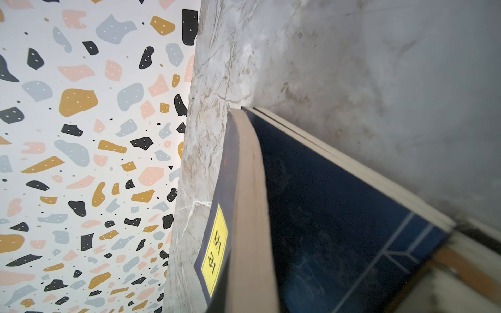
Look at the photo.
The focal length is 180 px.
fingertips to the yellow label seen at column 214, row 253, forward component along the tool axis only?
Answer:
4.7 cm
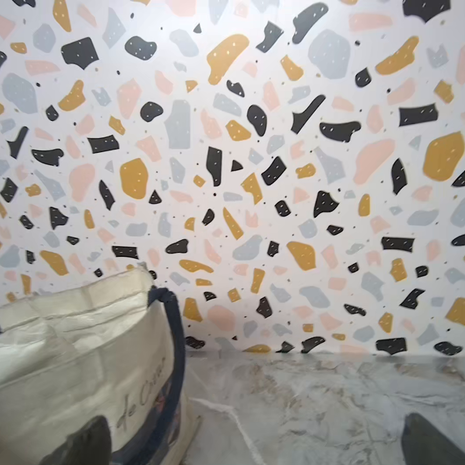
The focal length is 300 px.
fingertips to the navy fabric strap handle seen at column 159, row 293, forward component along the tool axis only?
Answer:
17.7 cm
